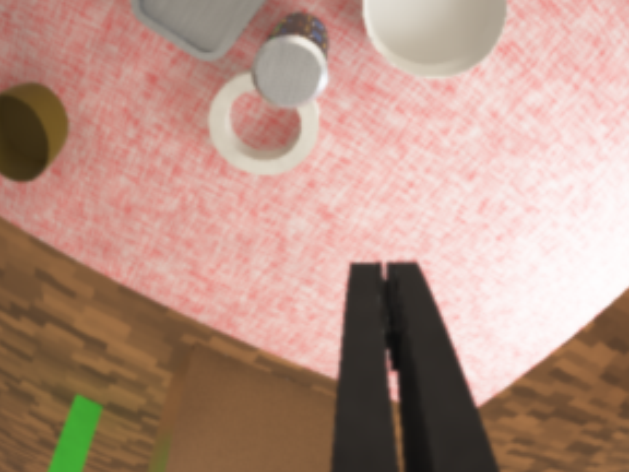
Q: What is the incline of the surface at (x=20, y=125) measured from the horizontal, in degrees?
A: 0°
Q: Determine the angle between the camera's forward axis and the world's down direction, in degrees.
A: 36°
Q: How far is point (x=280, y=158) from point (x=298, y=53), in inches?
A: 6.8 in
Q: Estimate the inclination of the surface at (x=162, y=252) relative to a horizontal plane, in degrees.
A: 0°
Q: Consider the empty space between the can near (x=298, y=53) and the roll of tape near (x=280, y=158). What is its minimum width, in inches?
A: 0.3 in
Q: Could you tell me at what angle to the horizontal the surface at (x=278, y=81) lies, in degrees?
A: 0°
